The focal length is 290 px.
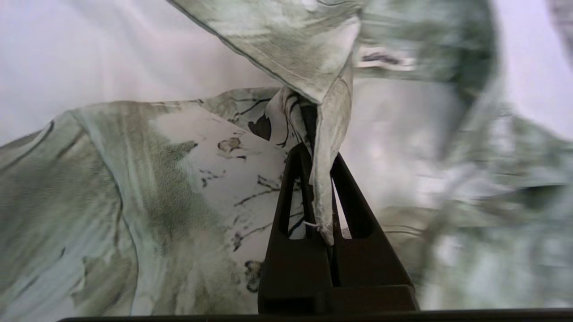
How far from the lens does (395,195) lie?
0.203 meters

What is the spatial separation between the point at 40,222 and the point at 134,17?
125mm

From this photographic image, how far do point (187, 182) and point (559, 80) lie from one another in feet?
1.477

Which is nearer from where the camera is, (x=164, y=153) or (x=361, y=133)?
(x=164, y=153)

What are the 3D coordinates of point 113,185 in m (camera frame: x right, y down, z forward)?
(-0.088, 0.010, 0.148)

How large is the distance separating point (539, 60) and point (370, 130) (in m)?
0.294

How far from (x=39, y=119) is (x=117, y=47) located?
0.188 feet

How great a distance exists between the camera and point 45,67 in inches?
6.06

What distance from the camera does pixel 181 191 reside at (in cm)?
15.3

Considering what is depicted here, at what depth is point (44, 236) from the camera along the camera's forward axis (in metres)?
0.136

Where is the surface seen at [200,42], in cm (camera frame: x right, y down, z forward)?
(-5.4, -7.8, 18.3)

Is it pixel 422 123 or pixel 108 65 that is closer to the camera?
pixel 108 65

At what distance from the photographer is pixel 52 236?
13.7cm

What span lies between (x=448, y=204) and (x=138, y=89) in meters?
0.225

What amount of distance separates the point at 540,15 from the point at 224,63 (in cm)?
44.7

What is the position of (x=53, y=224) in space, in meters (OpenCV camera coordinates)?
(-0.111, 0.028, 0.138)

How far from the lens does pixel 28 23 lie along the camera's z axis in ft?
0.510

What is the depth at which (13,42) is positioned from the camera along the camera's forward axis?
15.2cm

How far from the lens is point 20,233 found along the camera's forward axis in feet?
0.436

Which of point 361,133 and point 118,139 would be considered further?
point 361,133

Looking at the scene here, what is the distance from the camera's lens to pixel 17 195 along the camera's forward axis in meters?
0.135
